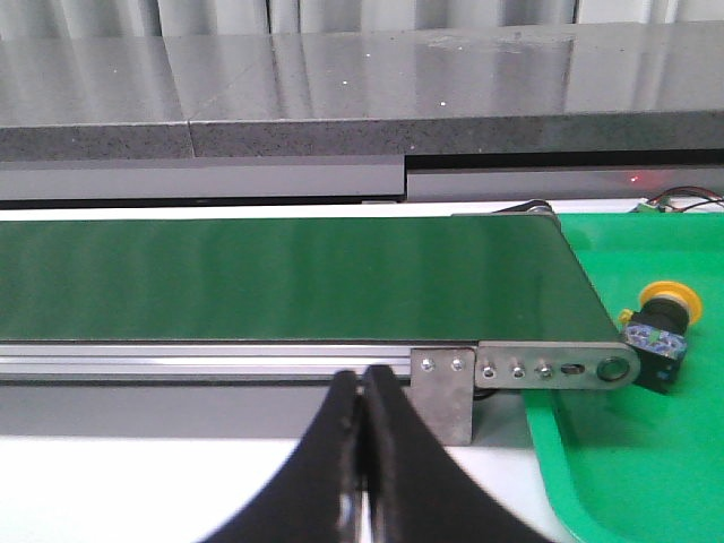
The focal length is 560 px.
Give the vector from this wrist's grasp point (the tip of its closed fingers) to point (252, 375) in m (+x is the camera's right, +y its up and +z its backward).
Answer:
(-0.061, -0.032, -0.189)

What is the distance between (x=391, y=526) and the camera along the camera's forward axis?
6.6 centimetres

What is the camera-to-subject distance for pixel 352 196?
616mm

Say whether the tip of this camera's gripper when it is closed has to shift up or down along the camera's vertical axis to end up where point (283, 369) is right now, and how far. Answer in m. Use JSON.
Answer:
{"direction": "down", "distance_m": 0.028}

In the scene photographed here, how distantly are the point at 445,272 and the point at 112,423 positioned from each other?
0.226 m

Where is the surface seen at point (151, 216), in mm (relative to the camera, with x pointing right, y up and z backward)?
(-223, 45, -601)

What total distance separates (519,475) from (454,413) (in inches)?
1.82

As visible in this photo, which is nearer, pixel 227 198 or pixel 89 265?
pixel 89 265

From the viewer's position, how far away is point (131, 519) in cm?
28.6

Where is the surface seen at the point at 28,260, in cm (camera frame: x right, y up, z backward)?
(-22.5, -0.2, -38.4)

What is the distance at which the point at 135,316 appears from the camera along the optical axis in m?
0.320

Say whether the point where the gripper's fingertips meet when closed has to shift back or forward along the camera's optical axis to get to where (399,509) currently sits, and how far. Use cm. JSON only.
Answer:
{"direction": "back", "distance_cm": 4.9}

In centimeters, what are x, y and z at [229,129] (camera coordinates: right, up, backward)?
(-13.1, 13.0, -56.5)

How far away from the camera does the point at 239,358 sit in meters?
0.300

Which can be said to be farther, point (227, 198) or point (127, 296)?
point (227, 198)

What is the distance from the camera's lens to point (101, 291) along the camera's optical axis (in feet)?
1.132

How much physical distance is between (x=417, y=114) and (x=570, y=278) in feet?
0.916

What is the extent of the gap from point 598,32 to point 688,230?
1.957 feet

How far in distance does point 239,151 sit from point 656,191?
44.1cm

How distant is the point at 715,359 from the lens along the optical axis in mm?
370

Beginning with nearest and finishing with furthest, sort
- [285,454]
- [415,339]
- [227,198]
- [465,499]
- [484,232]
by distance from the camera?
1. [465,499]
2. [415,339]
3. [285,454]
4. [484,232]
5. [227,198]

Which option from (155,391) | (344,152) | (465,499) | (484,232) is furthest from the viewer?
(344,152)

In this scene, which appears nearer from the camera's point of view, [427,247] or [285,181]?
[427,247]

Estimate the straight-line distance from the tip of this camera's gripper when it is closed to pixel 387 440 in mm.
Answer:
33

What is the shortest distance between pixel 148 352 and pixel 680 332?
318mm

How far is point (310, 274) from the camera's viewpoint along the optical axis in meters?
0.353

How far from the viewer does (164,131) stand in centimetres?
56.9
